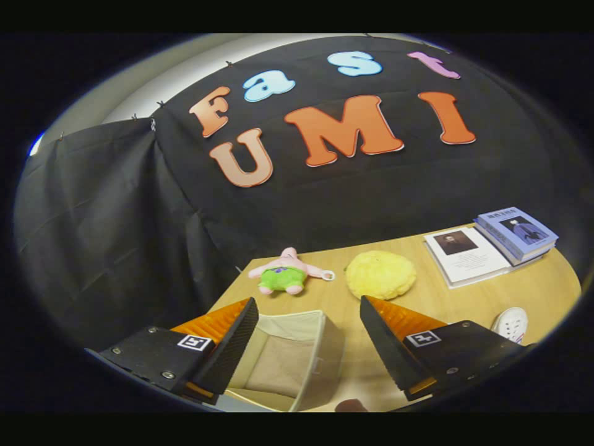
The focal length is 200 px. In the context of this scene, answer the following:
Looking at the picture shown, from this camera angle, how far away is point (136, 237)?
785mm

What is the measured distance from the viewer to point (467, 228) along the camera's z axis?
533mm

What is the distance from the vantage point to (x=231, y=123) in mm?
768

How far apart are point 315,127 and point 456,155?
0.554 meters

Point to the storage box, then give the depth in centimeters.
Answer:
[292,359], 33.7 centimeters

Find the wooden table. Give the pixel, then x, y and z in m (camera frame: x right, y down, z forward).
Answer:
(463,297), at (0.385, 0.196, 0.322)

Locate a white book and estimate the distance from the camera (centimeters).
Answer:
(466, 256), 41.6 centimeters

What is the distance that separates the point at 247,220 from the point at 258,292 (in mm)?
439

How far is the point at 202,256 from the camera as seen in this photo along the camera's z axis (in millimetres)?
1057

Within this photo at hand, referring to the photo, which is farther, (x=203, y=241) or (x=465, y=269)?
(x=203, y=241)

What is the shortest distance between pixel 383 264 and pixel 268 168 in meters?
0.621

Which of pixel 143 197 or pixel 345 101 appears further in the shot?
pixel 143 197

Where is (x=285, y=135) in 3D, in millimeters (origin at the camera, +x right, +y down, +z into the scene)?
(-49, -392, 731)

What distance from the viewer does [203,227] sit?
3.549 ft

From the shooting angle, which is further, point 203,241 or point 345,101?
point 203,241

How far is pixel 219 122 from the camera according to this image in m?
0.784

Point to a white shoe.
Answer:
[511,324]

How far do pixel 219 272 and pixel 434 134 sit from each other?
4.377ft

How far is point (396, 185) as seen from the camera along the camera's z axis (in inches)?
26.73

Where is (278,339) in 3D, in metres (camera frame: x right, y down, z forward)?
(-0.048, 0.316, 0.406)

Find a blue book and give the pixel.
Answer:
(516, 232)

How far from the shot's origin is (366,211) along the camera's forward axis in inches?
30.03
